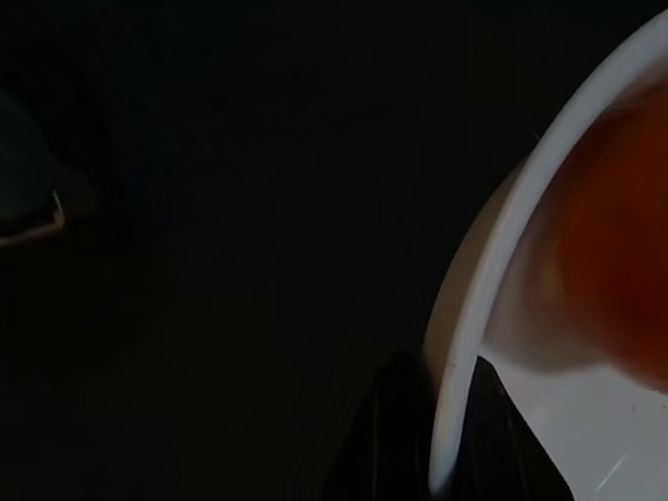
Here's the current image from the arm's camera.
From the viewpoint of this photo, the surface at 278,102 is 35.2 centimeters away.
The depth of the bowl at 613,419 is 13.4 centimeters.
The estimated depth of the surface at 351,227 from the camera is 36.5 centimeters.
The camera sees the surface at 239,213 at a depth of 35.4 centimeters.
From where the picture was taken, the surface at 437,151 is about 36.8 centimeters away.
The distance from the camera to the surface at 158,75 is 34.1 centimeters.
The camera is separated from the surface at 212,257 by 35.3 centimeters.
